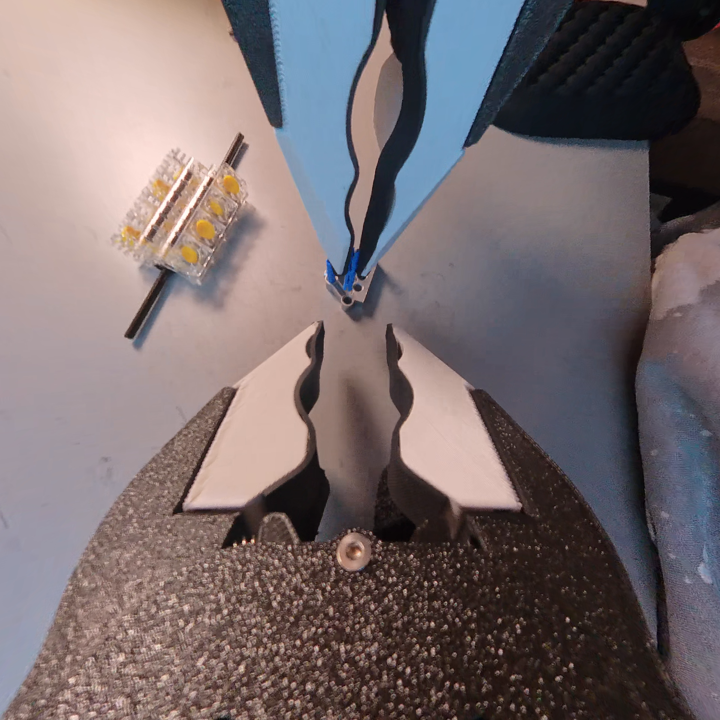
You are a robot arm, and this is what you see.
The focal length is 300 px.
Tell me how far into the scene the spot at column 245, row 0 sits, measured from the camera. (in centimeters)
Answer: About 7 centimeters.
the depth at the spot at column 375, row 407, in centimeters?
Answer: About 17 centimeters.
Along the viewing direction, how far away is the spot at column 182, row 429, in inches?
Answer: About 3 inches.
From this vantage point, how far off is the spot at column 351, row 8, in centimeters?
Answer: About 7 centimeters.
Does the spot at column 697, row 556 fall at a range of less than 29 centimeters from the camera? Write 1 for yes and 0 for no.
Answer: 1
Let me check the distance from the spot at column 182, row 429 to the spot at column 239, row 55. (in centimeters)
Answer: About 29 centimeters.
